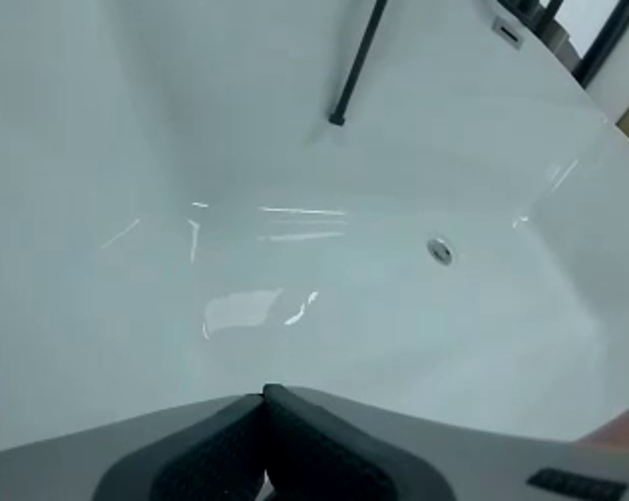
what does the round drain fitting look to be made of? It looks like shiny metal, probably chrome-plated.
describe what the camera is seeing A gripper with dark fingertips points into a shiny white tub-like basin with a round drain, and a thin black rod sticks in from the top.
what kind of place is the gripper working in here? It's over the inside of a glossy white basin that looks like a bathtub.
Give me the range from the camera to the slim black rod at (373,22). 34.4 cm.
